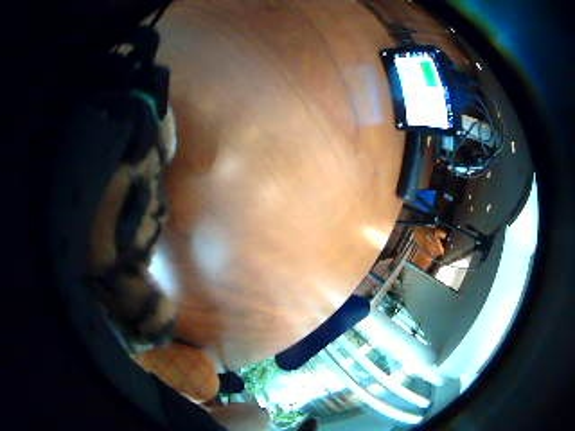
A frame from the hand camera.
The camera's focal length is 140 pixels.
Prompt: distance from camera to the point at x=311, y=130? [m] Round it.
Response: roughly 0.09 meters

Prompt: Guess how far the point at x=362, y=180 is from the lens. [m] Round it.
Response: roughly 0.13 meters

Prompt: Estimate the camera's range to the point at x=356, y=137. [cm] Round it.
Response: roughly 11 centimeters

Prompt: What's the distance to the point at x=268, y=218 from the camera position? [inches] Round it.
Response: roughly 4 inches

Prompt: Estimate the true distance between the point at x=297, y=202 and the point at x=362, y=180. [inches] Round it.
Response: roughly 3 inches

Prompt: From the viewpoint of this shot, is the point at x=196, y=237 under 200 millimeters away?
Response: yes

